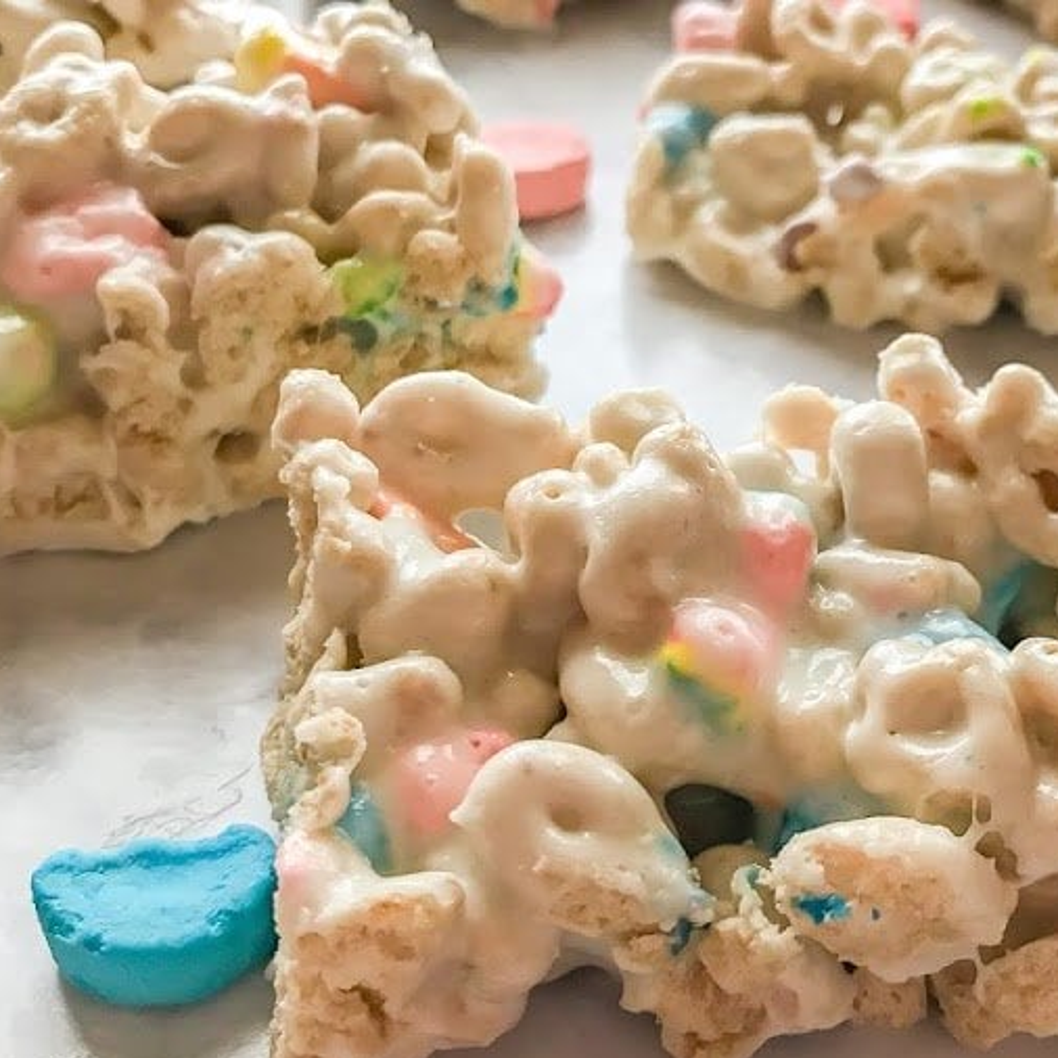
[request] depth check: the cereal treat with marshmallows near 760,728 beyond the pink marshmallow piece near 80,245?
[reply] no
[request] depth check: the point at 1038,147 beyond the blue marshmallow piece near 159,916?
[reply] yes
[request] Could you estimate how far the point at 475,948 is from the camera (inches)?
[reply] Somewhere near 6.9 in.
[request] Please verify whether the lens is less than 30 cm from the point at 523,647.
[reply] yes
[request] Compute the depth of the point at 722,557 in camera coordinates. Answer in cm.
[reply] It's roughly 18.2 cm from the lens.
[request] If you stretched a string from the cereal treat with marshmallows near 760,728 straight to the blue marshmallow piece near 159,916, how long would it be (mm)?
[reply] That's roughly 38 mm.
